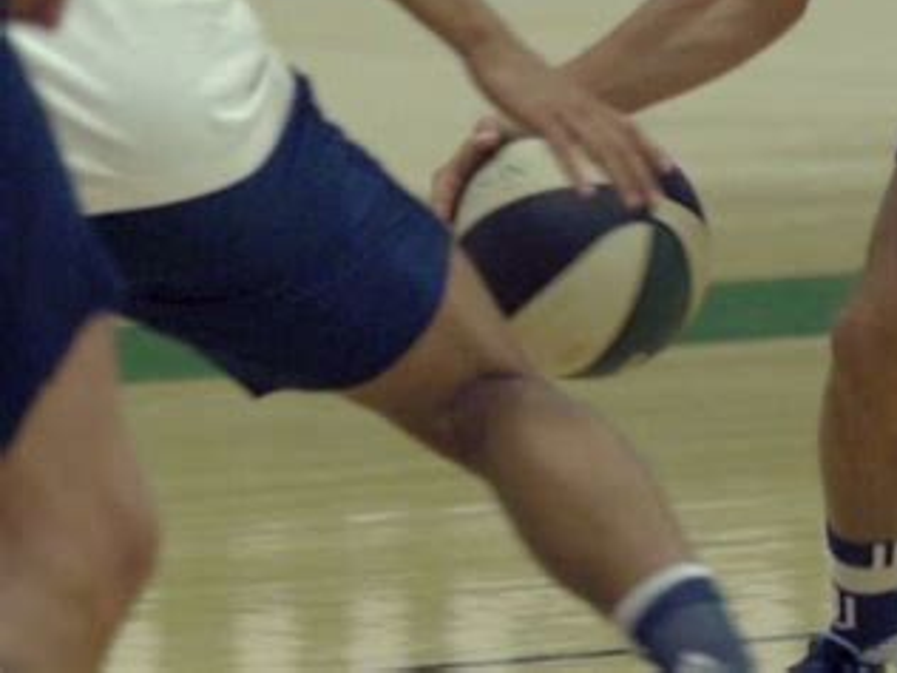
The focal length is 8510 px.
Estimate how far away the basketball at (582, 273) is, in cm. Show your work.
Endpoints: (453, 232), (709, 232)
Real size ~ 26.6 cm
Apparent size = 709 - 453 = 256 px
Distance from the camera = focal length * real size / apparent size = 8510 * 26.6 / 256 = 884.2 cm
